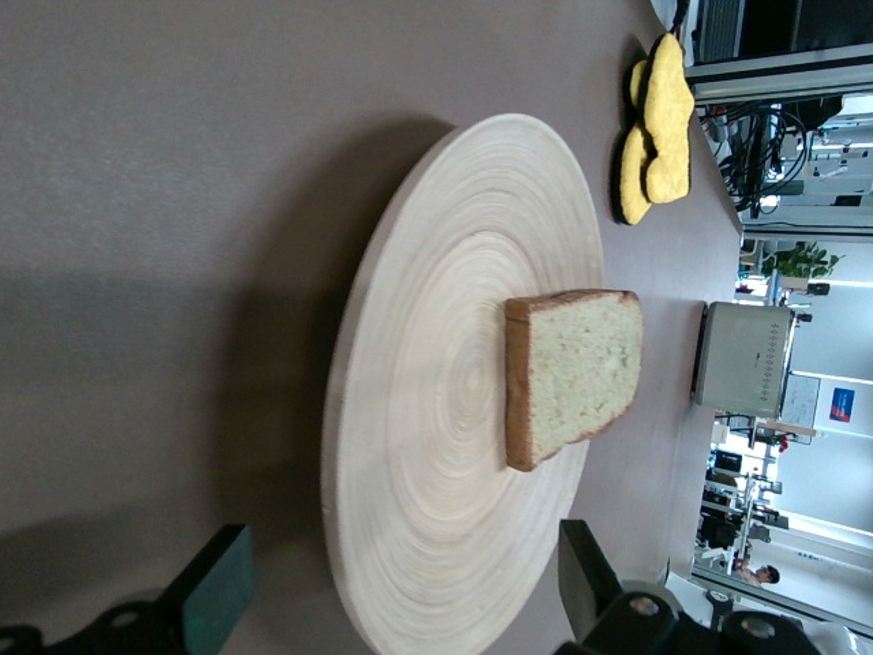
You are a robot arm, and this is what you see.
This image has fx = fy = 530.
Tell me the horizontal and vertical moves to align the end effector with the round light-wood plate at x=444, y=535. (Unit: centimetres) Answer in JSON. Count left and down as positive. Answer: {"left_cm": -1.2, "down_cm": 6.5}
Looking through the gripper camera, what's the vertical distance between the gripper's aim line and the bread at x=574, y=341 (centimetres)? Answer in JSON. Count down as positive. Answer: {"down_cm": -3.8}
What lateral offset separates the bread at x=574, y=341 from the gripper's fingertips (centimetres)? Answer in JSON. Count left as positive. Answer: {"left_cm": -10.4}
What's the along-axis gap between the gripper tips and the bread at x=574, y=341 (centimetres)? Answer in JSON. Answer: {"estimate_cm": 20.9}
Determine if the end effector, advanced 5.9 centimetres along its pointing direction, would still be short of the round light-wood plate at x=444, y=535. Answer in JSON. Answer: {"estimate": true}
